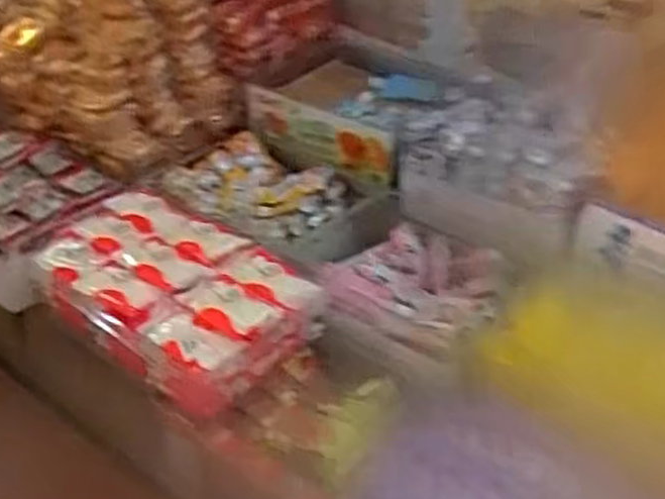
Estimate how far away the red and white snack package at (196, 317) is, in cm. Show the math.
Endpoints: (71, 222), (273, 368)
Real span: about 32.4 cm
Span in the image = sqrt((273 - 71)^2 + (368 - 222)^2) = 249 px
Focal length: about 810 px
Depth = focal length * real span / span in the image = 810 * 32.4 / 249 = 105.4 cm
